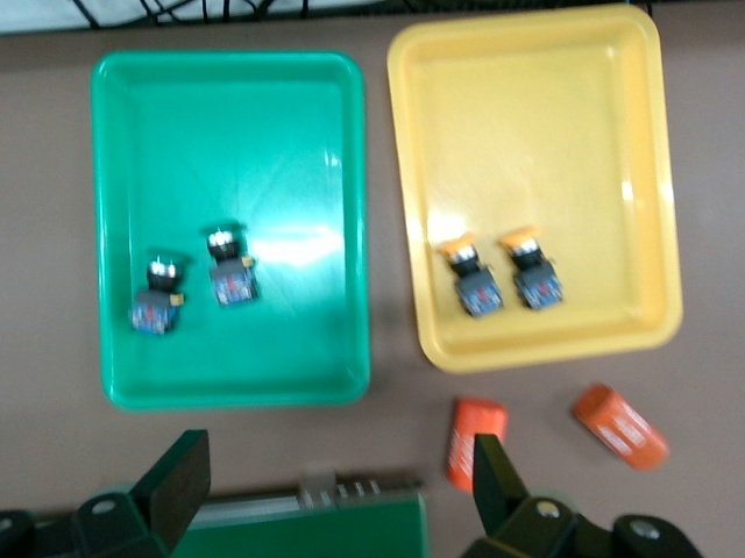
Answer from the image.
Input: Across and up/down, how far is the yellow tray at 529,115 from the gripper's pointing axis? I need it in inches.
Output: 7 inches right; 8 inches up.
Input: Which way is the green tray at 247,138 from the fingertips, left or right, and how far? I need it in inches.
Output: 4 inches left.
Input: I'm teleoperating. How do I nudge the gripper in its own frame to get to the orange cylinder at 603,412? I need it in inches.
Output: 9 inches right; 4 inches down; 10 inches forward.
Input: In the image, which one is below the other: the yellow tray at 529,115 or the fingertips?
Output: The fingertips.
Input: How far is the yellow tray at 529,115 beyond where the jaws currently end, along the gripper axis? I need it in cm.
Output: 31 centimeters.
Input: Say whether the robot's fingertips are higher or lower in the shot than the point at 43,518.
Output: Higher.
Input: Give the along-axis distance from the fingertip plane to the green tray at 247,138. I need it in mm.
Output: 303 millimeters.
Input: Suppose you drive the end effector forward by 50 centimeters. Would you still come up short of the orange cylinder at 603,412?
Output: No.
